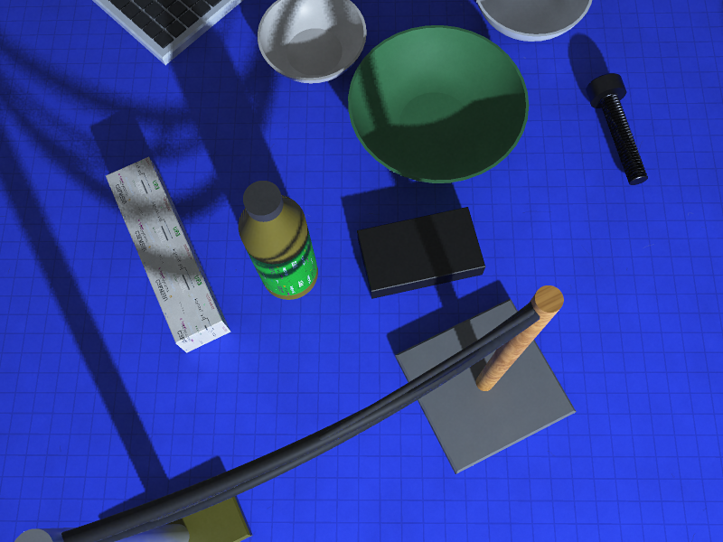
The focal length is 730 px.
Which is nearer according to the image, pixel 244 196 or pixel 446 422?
pixel 244 196

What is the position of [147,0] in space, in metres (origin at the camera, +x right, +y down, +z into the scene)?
(-0.245, -0.310, 0.836)

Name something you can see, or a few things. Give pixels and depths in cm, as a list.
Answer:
- bowl [438,104]: 79.8 cm
- box [420,252]: 72.0 cm

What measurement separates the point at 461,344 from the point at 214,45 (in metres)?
0.442

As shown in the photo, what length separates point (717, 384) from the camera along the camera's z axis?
69.7 cm

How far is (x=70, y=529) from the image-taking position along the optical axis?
1.332 feet

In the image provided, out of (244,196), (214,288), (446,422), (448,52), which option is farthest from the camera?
(448,52)

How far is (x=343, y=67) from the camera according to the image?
2.638ft

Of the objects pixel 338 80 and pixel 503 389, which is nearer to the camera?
pixel 503 389

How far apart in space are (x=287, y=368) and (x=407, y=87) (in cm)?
33.4

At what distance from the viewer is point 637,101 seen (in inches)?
31.40

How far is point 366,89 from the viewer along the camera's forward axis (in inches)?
30.63

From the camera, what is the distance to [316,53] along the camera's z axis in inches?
32.38

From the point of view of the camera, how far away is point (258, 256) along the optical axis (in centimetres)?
61.9

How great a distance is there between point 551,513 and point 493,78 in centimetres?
44.5

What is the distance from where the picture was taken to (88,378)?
28.12 inches

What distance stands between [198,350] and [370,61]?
0.349 meters

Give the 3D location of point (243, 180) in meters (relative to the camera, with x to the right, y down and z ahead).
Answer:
(-0.126, -0.097, 0.779)
